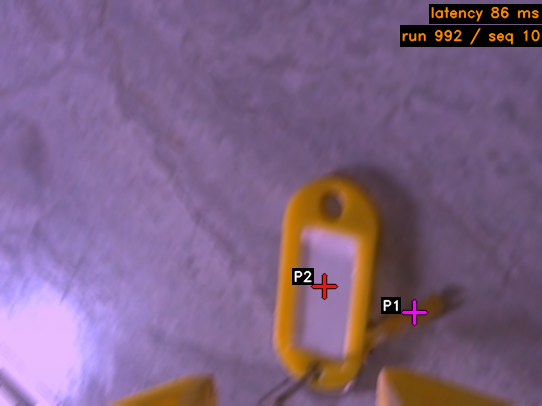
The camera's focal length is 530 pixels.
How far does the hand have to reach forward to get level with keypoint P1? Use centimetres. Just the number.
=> 2.0
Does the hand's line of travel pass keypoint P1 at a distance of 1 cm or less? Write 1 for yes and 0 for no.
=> 0
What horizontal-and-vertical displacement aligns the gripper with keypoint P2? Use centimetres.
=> right 0.6, up 0.5
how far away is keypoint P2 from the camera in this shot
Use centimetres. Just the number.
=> 11.7
